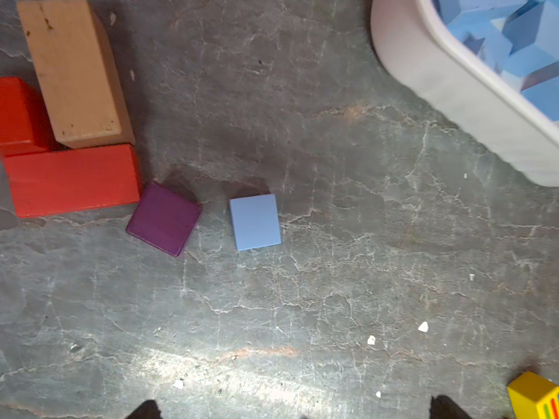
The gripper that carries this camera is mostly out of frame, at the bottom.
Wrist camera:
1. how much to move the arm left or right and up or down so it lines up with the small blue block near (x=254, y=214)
Left: 2.6 centimetres; up: 2.3 centimetres.
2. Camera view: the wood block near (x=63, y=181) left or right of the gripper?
Left.
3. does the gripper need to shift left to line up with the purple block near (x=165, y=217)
Yes.
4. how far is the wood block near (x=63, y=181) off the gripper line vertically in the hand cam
Up: 4.7 centimetres.
